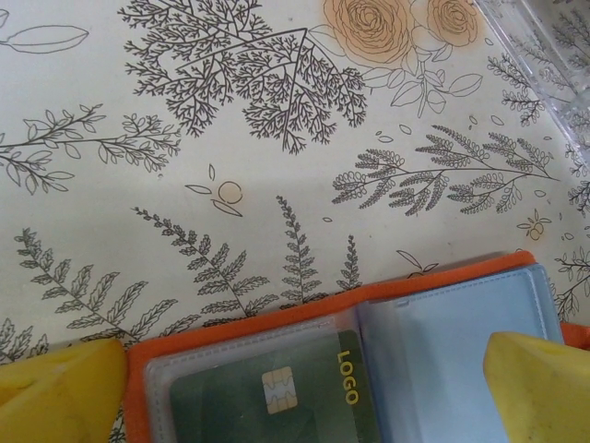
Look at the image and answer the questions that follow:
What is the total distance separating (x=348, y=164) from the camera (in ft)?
0.421

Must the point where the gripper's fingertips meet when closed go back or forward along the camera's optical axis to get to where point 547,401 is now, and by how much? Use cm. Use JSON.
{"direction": "back", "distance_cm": 2.3}

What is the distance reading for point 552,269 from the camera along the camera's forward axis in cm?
15.2

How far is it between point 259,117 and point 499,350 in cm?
9.7

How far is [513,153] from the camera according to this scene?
154 mm

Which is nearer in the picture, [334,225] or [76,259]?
[76,259]

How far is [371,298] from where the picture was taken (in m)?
0.121

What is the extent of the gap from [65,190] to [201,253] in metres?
0.041

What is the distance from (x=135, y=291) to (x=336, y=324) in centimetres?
6.2

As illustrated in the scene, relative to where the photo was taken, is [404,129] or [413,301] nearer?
[413,301]

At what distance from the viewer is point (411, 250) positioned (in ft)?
0.431

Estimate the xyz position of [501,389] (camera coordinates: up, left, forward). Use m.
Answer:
(-0.040, -0.049, 0.086)

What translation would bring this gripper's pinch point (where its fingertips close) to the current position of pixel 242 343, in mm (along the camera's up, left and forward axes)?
(-1, 18, 12)

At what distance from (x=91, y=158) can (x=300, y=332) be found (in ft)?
0.263

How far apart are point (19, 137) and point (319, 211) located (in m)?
0.089

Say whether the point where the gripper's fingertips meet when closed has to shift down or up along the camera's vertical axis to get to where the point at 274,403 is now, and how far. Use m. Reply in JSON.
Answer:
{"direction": "down", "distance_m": 0.018}

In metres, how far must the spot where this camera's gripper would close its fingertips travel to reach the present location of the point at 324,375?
0.021

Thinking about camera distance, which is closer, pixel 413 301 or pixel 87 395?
pixel 87 395

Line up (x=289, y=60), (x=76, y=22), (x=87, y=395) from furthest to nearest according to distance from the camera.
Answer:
(x=289, y=60)
(x=76, y=22)
(x=87, y=395)

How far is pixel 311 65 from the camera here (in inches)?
5.08

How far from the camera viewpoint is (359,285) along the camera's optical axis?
12.3 cm

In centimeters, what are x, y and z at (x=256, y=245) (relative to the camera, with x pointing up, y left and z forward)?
(-0.7, 1.3, 11.4)

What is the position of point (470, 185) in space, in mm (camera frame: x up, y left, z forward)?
(15, -70, 144)

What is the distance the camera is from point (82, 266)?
98mm

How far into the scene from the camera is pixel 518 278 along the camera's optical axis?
121 mm

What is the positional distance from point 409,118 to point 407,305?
72 millimetres

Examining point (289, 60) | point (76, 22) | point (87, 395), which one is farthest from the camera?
point (289, 60)
